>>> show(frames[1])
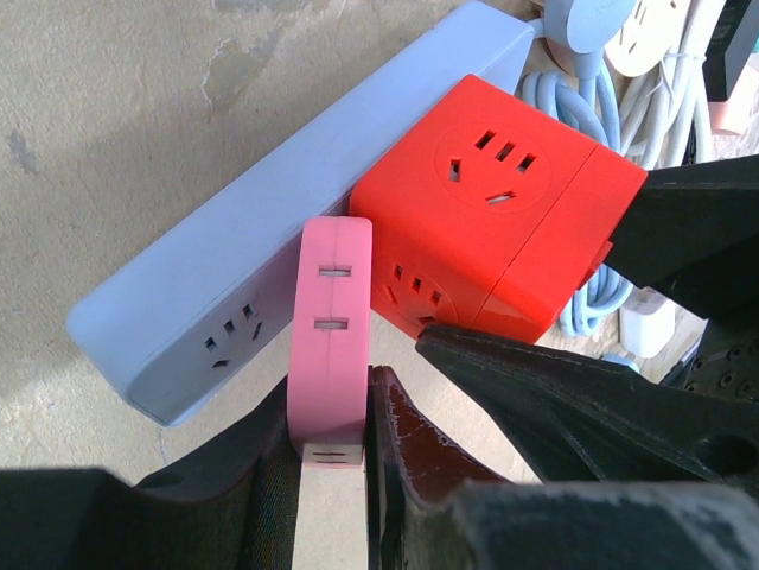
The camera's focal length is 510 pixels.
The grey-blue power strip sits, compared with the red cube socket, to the left in the photo.
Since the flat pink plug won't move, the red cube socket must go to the left in the image to meet it.
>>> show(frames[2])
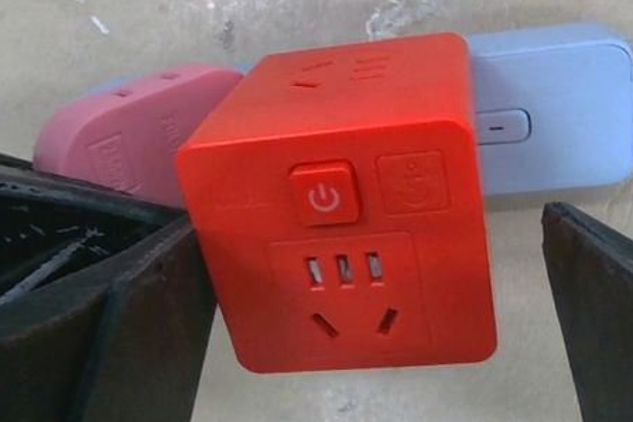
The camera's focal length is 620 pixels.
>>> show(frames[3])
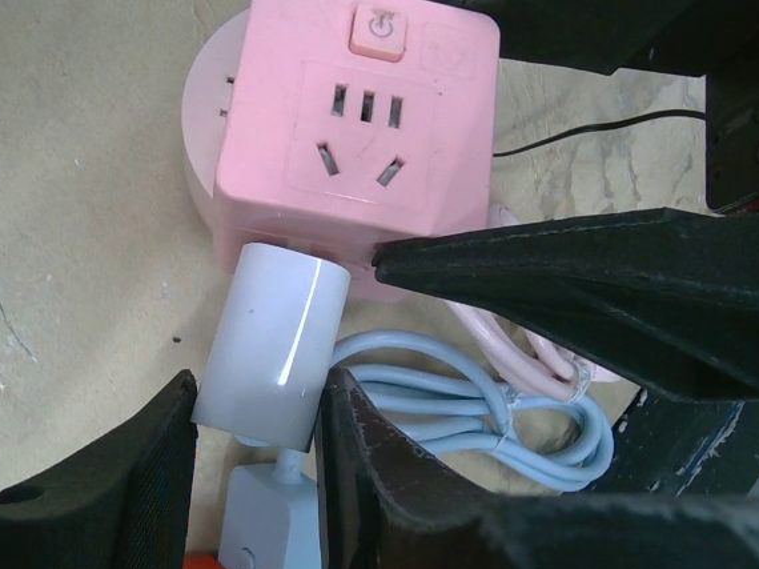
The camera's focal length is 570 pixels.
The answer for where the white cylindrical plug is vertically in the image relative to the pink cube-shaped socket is down.
